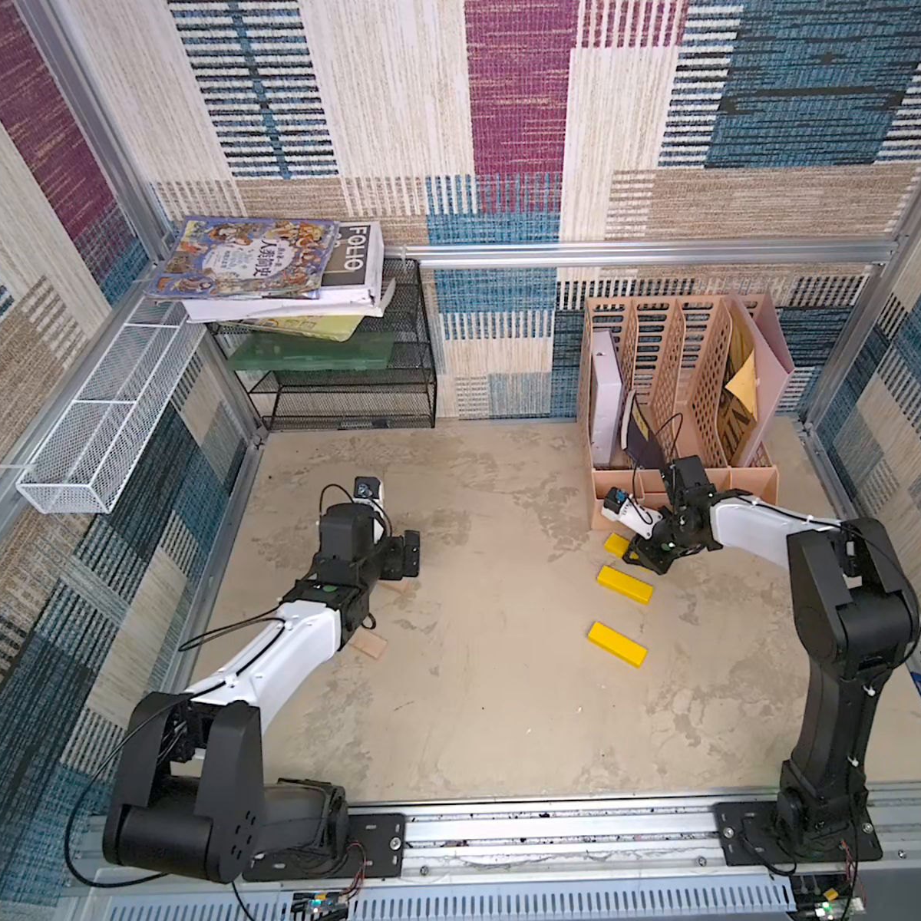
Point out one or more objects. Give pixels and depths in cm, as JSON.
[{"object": "white binder in organizer", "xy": [607, 377], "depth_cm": 100.7}, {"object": "black and white Folio book", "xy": [354, 284], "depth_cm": 82.1}, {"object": "green folder on shelf", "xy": [360, 352], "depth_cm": 102.0}, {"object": "colourful picture book", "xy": [206, 259], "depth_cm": 82.9}, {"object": "yellow paper in organizer", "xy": [743, 384], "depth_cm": 92.3}, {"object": "dark notebook in organizer", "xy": [645, 444], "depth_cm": 109.9}]
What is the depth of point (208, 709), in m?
0.457
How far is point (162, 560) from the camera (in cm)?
94.5
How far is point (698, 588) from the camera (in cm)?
98.4
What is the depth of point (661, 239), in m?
0.963
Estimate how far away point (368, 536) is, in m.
0.713
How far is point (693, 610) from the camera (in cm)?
96.0
